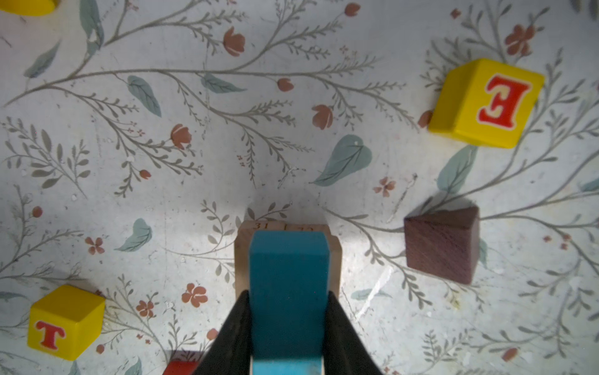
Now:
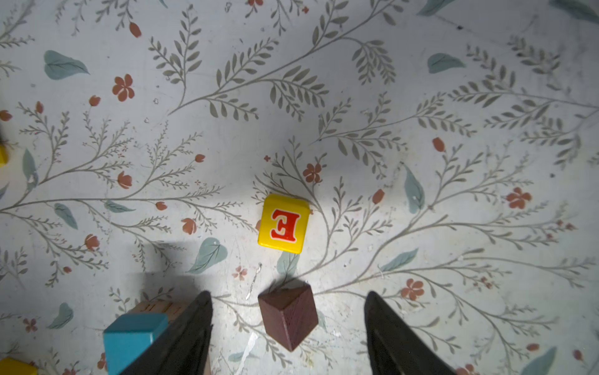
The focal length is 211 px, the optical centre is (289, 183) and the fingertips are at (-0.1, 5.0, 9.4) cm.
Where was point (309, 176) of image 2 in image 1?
[513, 44]
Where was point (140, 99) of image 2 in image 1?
out of view
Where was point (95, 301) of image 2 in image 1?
[182, 218]
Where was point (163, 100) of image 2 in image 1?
out of view
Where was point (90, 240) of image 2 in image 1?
[178, 133]
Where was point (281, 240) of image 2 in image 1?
[493, 126]
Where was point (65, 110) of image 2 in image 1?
out of view
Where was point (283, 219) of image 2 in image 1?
[503, 92]
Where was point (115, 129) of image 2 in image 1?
out of view
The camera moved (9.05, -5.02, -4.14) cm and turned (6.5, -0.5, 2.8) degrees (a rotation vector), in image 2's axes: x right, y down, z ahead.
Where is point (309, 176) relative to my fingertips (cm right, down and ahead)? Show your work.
Match in image 1: (513, 44)
Lens distortion: small
With the camera's turn undone = (513, 44) rotated by (-6.5, 0.5, -2.8) degrees = (496, 65)
Shift in x = 496 − 309 = 187 px
Pixels from centre = 496 − 289 = 207 px
Depth = (focal length × move right − pixels from centre × move ahead) / shift = (211 × 9.05 − 207 × (-4.14)) / 187 = (1909.55 − (-856.98)) / 187 = 2766.53 / 187 = 14.8 cm
Right of the camera = (x − centre x) × depth / focal length = (309 − 289) × 14.8 / 211 = 1.4 cm
Down from the camera = (y − centre y) × depth / focal length = (176 − 183) × 14.8 / 211 = -0.5 cm
From the fingertips = (right, down, depth) − fingertips = (1.4, -0.5, 14.8) − (-0.1, 5.0, 9.4) = (1.5, -5.5, 5.4) cm
Between the fingers? no
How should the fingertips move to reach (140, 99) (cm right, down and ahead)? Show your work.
Match in image 1: out of view, so can't triangulate
Estimated depth ≈ 14.7 cm
Right of the camera ≈ -10.4 cm
Down from the camera ≈ -5.5 cm
From the fingertips = (right, down, depth) − fingertips = (-10.4, -5.5, 14.7) − (-0.1, 5.0, 9.4) = (-10.3, -10.5, 5.3) cm
Between the fingers? no
